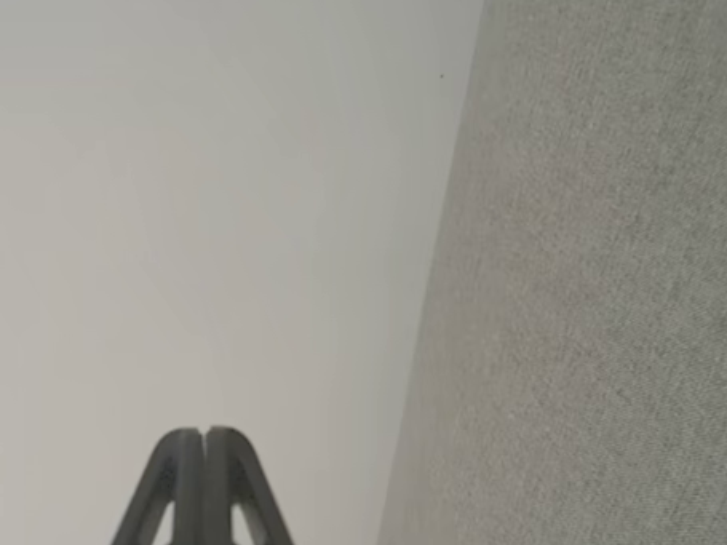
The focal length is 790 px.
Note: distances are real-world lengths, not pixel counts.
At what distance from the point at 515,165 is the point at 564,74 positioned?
4.6 cm

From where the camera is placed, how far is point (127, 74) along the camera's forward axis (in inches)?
20.07

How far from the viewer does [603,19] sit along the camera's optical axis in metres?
0.27

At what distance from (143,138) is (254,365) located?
18.8 cm

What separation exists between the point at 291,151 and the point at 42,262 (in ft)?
0.63

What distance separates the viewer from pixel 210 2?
20.27 inches

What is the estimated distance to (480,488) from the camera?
13.46 inches

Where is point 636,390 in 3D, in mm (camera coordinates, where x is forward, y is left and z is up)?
(239, -75, -34)

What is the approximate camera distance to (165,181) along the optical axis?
1.750ft

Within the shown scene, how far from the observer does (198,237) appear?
0.55m

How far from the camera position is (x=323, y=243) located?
57.7 cm

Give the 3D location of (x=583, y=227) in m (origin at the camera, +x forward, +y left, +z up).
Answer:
(0.271, -0.068, 0.014)

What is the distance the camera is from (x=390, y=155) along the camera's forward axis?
57.4 centimetres

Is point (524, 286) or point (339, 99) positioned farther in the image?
point (339, 99)

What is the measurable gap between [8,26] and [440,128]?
0.30 metres

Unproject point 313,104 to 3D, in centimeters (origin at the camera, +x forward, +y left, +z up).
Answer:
(54.9, 3.5, 11.4)

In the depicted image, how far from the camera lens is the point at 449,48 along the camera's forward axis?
56.8 cm

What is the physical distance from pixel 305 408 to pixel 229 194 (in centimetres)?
18.1

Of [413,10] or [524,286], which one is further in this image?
[413,10]

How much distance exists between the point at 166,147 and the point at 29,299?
0.482 ft

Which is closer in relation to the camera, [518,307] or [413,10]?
[518,307]
